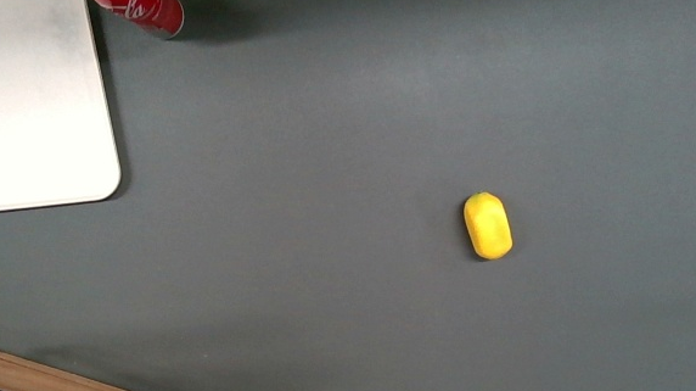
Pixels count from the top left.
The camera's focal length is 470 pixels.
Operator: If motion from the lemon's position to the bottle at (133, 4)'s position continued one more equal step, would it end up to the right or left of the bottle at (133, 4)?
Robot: left
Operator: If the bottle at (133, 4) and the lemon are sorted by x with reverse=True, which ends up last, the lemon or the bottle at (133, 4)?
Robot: the bottle
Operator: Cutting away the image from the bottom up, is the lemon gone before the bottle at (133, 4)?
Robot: yes
